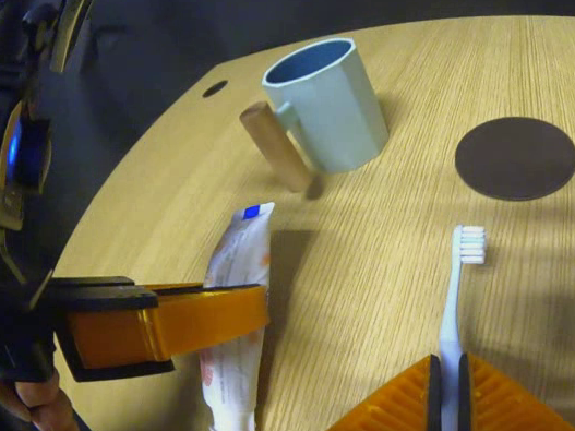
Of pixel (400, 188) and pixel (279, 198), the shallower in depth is pixel (400, 188).
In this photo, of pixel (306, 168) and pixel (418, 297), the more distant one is pixel (306, 168).
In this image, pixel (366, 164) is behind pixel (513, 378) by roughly 146 mm.
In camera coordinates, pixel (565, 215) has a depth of 156 mm.
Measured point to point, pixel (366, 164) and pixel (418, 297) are 135 mm apart.
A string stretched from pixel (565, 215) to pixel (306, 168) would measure 176 mm.
